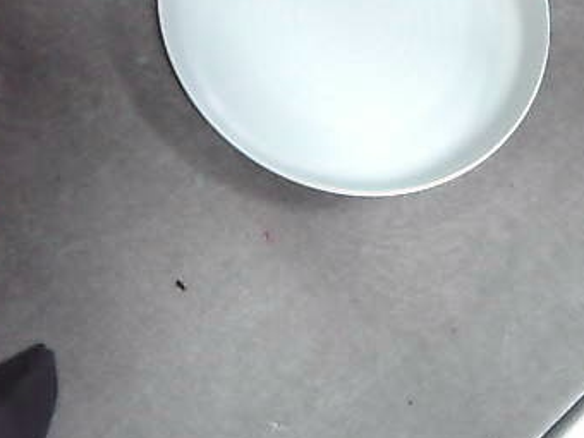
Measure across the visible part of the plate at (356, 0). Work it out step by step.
True span ≈ 18.6 cm
Edge pixels: (158, 11), (547, 11)
Span in the image = 547 − 158 = 389 px
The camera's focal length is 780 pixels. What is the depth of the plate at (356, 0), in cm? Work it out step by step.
Depth = focal length × true span / span in the image = 780 × 18.6 / 389 = 37.3 cm
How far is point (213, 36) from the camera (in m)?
0.362
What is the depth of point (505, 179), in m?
0.379
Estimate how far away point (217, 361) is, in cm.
33.5
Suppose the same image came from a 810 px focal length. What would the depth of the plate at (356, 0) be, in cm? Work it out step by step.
Depth = focal length × true span / span in the image = 810 × 18.6 / 389 = 38.7 cm
